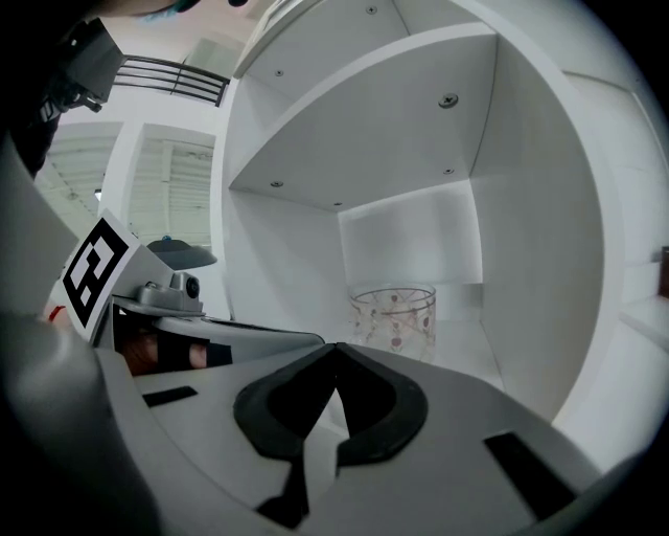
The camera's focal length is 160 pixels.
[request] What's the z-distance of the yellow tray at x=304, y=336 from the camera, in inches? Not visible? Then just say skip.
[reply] skip
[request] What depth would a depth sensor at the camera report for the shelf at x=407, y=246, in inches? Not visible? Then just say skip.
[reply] 11.2 in
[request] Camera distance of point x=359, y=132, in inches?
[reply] 4.2 in
